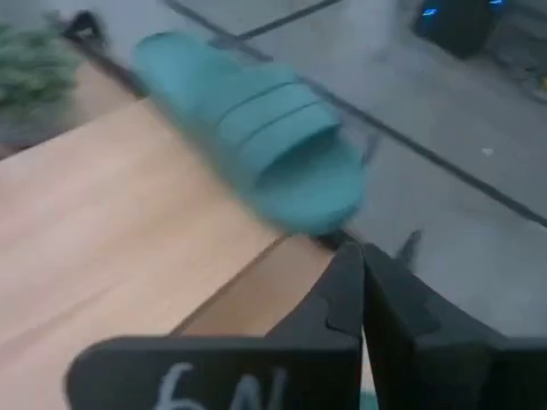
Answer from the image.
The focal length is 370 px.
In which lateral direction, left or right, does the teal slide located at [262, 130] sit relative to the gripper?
left

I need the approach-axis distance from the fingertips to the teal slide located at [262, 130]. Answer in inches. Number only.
6.7

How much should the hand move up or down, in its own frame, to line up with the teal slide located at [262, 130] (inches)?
up: 0.5

